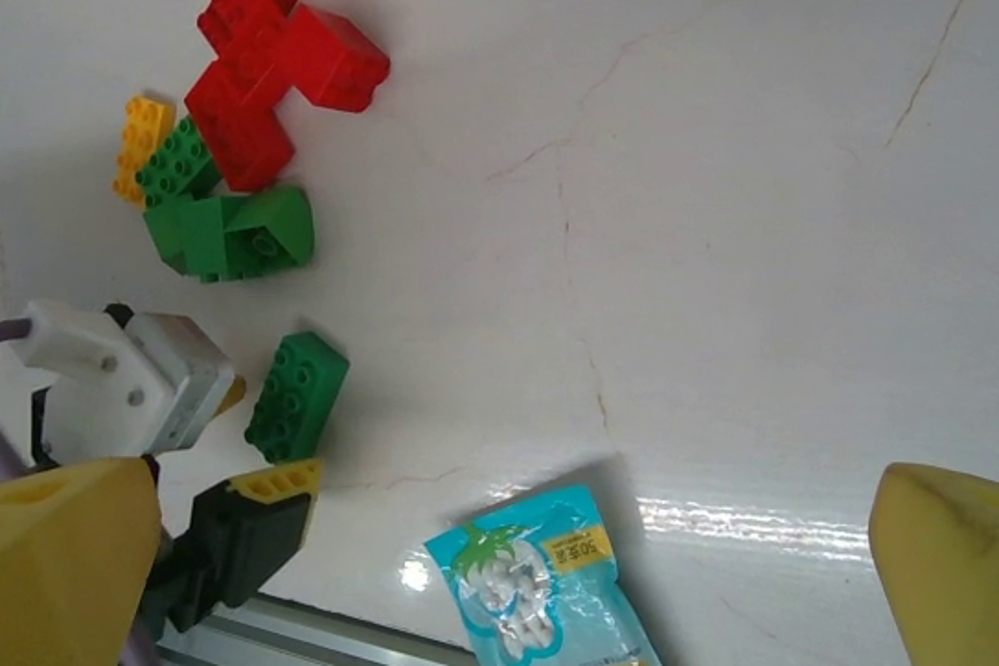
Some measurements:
(1) To get the yellow brick at [149, 118] sliding away from the green brick at [300, 389], which side of it do I hit, left or right, camera view?
Solution: Right
(2) To shift a digital zoom from framing the green brick at [300, 389] to framing the yellow brick at [149, 118], which horizontal direction must the view pan in the image, left or right?
Solution: Left
(3) Which is nearer to bumping into the top border of the picture: the yellow brick at [149, 118] or the green brick at [300, 389]?
Solution: The yellow brick
